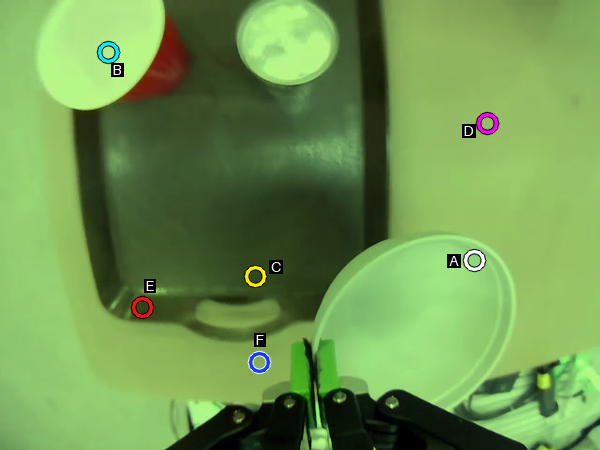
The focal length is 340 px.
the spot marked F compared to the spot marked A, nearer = spot marked A
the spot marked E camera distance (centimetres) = 32.6
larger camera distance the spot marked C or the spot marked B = spot marked C
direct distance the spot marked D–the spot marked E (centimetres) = 42.0
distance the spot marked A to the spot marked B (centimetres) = 23.3
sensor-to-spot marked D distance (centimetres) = 31.8
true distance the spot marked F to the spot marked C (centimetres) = 10.6
